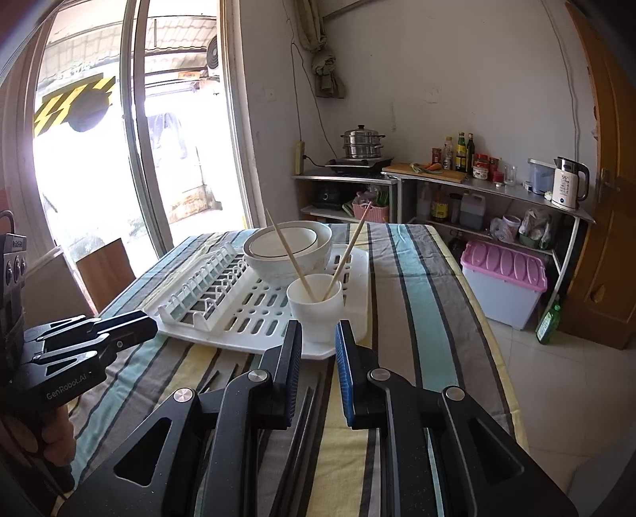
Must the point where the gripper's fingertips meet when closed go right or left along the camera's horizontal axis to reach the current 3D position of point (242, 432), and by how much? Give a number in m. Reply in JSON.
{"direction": "left", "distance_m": 0.021}

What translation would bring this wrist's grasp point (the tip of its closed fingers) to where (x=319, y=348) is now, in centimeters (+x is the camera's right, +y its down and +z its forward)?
(0.3, 6.1, 15.3)

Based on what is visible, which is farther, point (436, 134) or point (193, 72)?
point (193, 72)

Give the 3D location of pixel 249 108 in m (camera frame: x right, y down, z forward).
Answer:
(-0.396, -0.941, 1.199)

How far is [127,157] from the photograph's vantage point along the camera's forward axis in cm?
88.9

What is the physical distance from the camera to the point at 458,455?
0.041 m

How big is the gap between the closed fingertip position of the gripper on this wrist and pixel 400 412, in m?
0.074

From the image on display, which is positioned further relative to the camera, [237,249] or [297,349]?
[237,249]

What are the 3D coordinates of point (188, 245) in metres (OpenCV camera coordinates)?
(-0.383, -0.064, 0.662)

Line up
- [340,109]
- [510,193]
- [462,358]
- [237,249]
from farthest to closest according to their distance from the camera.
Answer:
[340,109]
[510,193]
[237,249]
[462,358]

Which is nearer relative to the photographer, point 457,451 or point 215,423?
point 457,451

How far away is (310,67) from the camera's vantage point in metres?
1.348

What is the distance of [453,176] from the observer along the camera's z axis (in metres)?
1.068

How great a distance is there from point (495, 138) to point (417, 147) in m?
0.558

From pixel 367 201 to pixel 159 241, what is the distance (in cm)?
120.6

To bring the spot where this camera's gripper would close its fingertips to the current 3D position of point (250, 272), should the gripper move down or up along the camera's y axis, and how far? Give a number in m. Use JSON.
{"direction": "up", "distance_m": 0.027}

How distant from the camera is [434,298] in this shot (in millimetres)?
355

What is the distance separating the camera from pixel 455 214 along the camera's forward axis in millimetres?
1339

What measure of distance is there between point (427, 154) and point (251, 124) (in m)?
1.141

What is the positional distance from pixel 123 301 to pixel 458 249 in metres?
1.692

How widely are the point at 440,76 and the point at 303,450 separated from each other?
1837 mm

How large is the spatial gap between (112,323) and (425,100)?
70.79 inches

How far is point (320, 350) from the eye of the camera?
27.7cm

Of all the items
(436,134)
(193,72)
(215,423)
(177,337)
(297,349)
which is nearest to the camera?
(215,423)

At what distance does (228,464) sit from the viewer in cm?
4.1

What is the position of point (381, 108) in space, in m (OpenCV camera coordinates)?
(0.467, -1.123, 1.432)

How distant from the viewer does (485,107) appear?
979 millimetres
